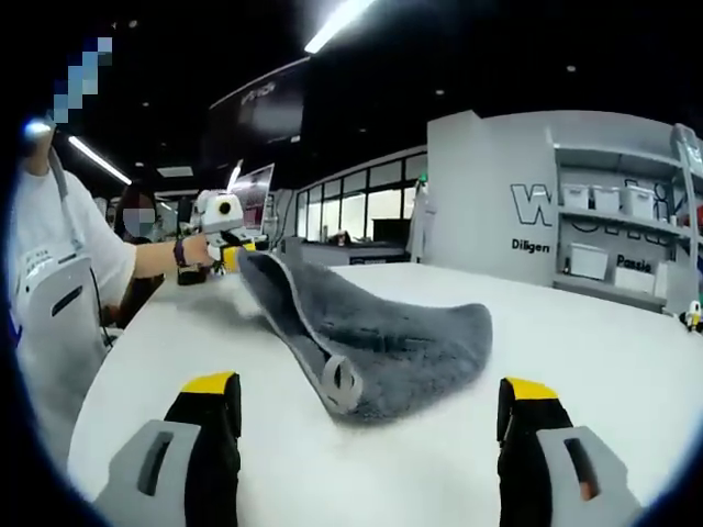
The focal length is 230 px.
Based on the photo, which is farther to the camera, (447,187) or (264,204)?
(447,187)

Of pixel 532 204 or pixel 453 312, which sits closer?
pixel 453 312

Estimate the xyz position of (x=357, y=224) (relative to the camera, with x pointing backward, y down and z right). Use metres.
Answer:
(-4.897, -1.079, -0.172)

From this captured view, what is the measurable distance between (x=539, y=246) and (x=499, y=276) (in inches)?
23.58

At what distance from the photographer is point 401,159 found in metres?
3.855

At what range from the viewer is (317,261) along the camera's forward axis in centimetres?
290.9

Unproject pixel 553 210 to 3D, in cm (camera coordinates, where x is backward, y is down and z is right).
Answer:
(-176.6, -67.7, 196.4)

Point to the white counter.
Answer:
[615, 362]

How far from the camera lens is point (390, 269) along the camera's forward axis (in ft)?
3.345

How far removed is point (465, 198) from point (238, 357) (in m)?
2.824

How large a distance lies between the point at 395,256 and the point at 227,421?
2779mm

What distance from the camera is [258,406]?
164 millimetres

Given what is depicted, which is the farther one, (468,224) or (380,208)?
(380,208)

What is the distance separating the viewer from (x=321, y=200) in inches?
222.78

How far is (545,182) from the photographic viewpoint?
5.856 ft

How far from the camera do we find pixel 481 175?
2.315 meters

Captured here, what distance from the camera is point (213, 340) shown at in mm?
267

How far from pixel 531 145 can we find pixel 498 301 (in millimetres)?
2506
